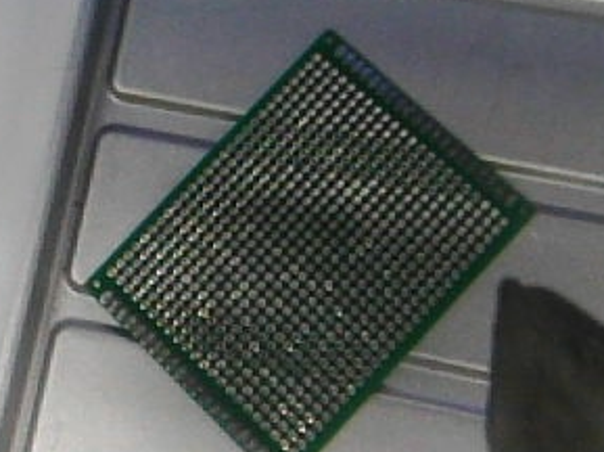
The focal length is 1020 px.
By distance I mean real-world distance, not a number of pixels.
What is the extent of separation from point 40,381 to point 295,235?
63 millimetres

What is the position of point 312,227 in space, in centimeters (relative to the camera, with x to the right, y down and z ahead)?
(0.2, 0.0, 22.3)

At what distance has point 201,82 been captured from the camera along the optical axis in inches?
8.90

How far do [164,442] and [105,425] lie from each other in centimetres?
1.3

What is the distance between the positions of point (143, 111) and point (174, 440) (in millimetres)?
70

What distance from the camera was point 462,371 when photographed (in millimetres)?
222

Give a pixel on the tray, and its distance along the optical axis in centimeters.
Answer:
(65,306), 22.1 centimeters

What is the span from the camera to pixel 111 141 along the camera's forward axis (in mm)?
224

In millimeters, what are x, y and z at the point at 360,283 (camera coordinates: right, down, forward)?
(12, 12, 222)

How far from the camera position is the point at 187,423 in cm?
21.9

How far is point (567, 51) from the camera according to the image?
22.8 cm

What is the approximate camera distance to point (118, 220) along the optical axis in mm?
223

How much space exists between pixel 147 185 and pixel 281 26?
4.7 centimetres

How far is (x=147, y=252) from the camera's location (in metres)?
0.222

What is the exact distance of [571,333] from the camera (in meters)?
0.106
